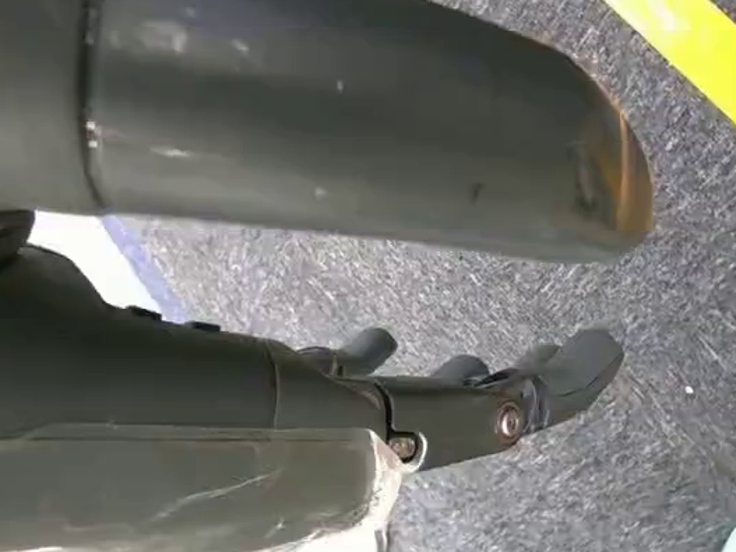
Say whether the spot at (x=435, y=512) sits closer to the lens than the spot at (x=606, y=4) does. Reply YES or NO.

NO

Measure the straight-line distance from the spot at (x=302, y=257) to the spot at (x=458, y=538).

54.9cm

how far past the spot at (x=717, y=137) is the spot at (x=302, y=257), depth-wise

52.8cm

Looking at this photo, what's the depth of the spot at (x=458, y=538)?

100.6cm

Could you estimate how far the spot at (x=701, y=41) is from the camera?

53.5cm

